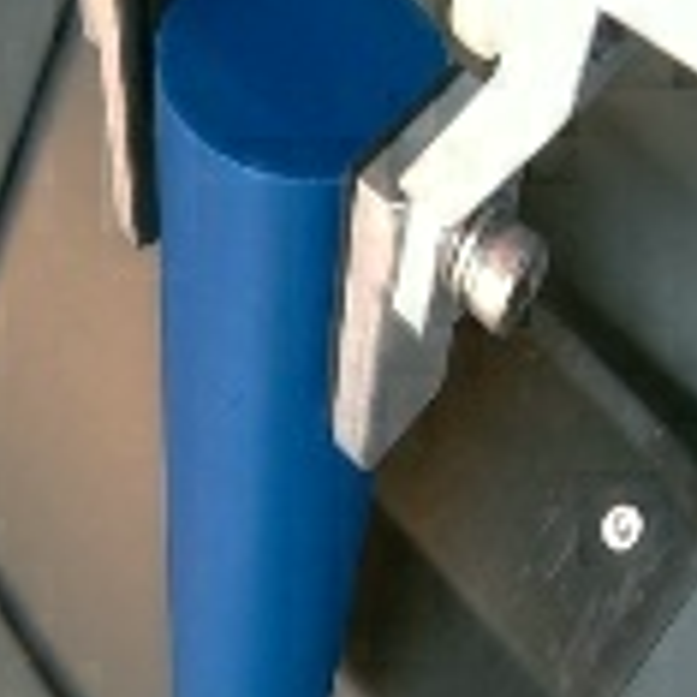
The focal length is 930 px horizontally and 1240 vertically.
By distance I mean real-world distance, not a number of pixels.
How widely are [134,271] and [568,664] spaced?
19.1 cm

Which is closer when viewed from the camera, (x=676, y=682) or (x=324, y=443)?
(x=324, y=443)

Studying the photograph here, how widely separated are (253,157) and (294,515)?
0.181 ft

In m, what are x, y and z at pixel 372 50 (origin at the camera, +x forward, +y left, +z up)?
(0.129, -0.003, 0.030)

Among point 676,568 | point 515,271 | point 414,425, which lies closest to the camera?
point 515,271

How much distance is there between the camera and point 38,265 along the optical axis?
1.244 ft

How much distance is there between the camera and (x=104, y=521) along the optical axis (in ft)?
1.207

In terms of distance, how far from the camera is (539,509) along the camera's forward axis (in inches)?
11.20

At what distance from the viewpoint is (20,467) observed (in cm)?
38.8

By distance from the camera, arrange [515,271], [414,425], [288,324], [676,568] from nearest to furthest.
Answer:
[515,271], [288,324], [676,568], [414,425]

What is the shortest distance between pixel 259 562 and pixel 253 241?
5.5cm

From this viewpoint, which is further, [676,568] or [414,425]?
[414,425]

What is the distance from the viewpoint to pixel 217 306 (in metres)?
0.131

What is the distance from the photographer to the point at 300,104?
4.84 inches

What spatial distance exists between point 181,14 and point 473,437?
182 mm

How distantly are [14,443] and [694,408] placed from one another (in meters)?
0.268

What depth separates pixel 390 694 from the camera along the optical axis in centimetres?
27.8

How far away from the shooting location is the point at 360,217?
0.367 ft

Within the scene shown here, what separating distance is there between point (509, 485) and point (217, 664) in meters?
0.131

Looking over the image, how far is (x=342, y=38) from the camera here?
0.130 m

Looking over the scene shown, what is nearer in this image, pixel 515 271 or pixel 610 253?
pixel 515 271

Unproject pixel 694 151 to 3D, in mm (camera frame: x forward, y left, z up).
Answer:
(272, -93, 39)

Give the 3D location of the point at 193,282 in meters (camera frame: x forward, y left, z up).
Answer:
(0.130, 0.022, 0.007)
